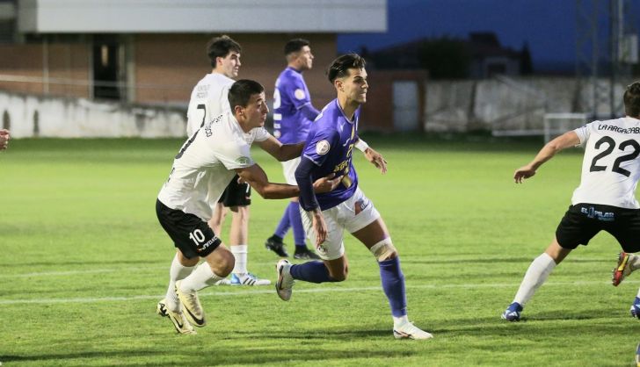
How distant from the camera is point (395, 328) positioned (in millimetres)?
16141

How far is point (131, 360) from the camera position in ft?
49.0

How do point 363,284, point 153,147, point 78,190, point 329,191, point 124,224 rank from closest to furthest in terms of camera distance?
1. point 329,191
2. point 363,284
3. point 124,224
4. point 78,190
5. point 153,147

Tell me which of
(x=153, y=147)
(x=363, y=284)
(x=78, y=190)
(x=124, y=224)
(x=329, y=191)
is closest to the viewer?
(x=329, y=191)

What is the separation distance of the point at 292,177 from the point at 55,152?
46.2 m

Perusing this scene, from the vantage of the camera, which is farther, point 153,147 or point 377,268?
point 153,147

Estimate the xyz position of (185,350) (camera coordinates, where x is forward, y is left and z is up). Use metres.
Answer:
(15.55, 0.88, -1.10)

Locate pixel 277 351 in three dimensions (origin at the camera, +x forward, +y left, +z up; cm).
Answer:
(1546, 28, -109)

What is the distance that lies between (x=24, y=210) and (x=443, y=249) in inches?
485

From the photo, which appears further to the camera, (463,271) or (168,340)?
(463,271)

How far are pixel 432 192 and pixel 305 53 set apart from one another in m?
17.9

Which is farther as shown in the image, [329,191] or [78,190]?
[78,190]

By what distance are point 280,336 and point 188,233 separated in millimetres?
989

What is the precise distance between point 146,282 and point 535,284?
5942 millimetres

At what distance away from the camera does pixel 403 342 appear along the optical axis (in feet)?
51.9

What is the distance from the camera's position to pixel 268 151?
17562 mm

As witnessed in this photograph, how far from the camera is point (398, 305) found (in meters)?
16.1

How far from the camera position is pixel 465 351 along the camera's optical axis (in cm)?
1525

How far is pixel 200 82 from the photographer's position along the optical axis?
22.0 m

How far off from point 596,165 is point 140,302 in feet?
15.5

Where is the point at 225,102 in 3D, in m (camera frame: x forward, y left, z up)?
(21.62, 0.86, 0.74)

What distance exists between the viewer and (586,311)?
59.9ft

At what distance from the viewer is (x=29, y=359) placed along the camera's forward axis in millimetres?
15023
